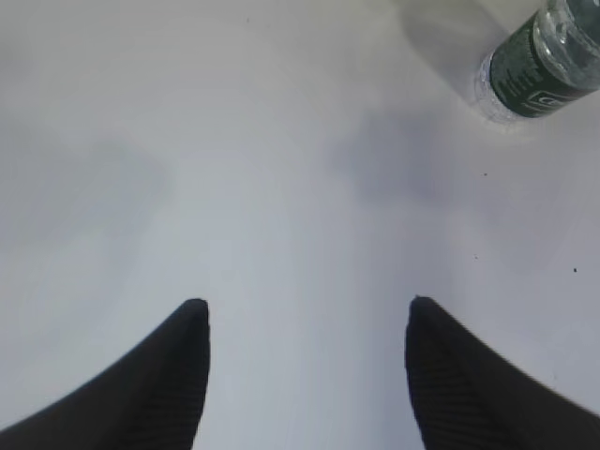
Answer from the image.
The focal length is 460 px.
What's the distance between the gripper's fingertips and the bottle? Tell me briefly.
0.23 m, roughly.

